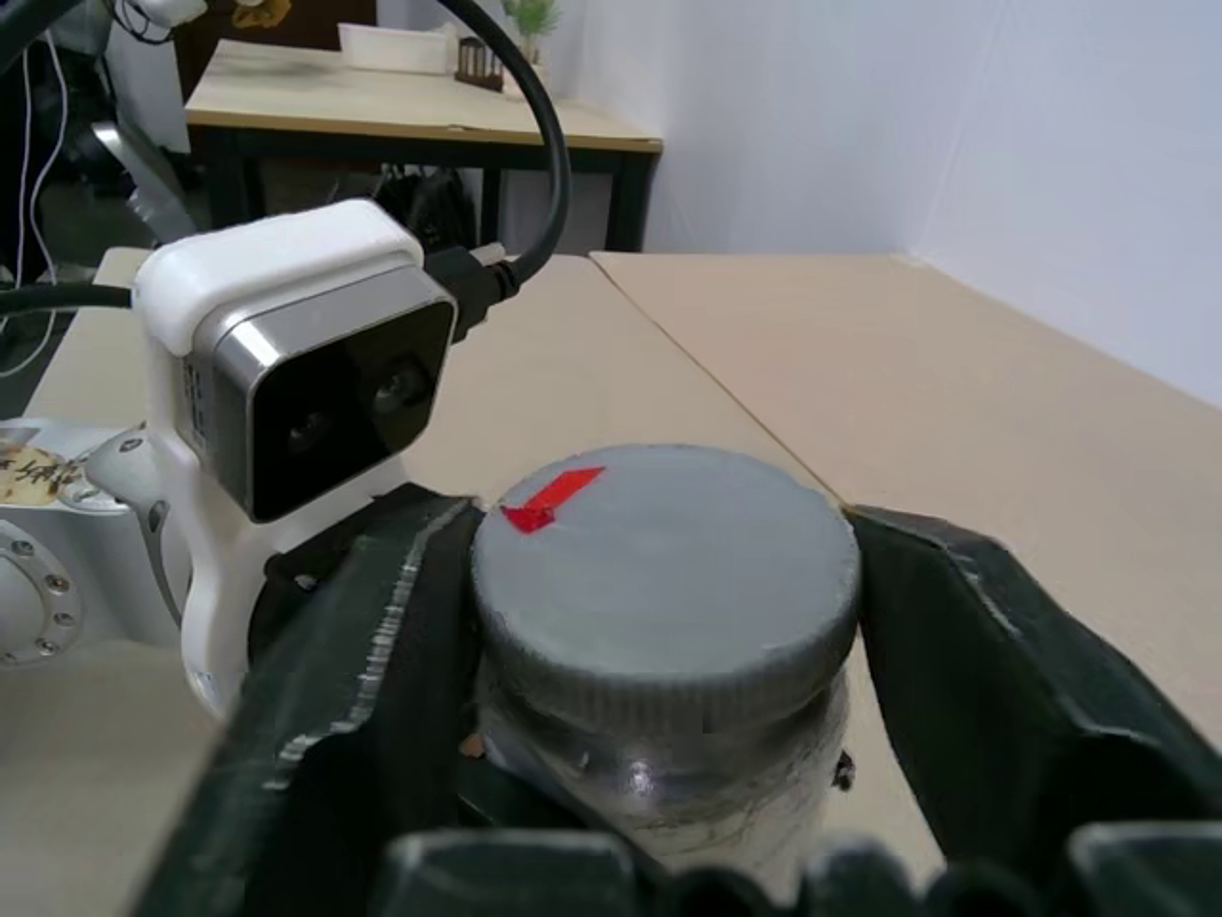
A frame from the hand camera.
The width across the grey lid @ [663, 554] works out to 4.2 centimeters.
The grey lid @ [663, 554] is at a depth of 8.9 centimeters.
